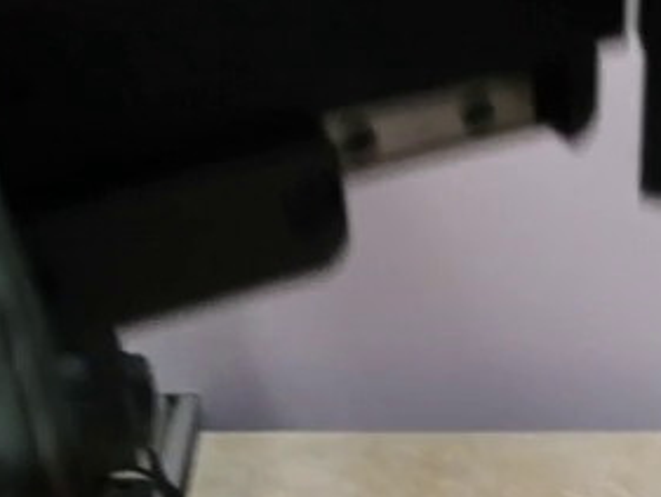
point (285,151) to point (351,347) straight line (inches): 24
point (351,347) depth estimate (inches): 30
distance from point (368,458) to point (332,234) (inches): 21
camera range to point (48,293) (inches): 6
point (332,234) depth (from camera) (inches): 7
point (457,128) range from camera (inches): 7
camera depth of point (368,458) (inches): 27
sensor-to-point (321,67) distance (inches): 6
